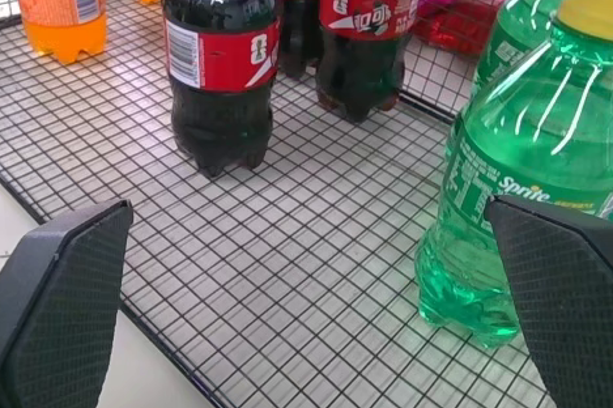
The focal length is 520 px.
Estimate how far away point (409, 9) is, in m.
0.318
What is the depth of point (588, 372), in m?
0.073
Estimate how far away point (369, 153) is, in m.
0.349
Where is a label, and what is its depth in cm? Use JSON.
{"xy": [356, 13], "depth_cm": 31.3}
